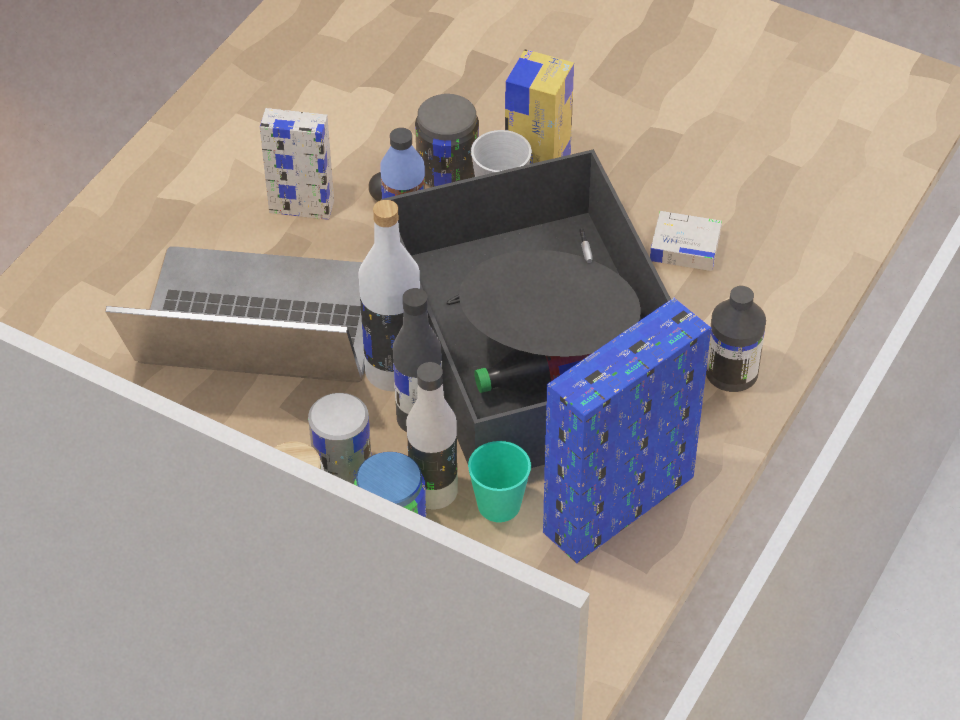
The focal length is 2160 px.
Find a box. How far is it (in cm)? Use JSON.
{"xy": [297, 163], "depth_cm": 293.5}
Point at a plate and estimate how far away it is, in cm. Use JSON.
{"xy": [548, 302], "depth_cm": 278.4}
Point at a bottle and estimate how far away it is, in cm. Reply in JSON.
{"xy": [384, 294], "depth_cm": 267.0}
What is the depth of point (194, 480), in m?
2.362
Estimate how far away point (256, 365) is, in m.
2.800
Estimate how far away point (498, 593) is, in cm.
219.7
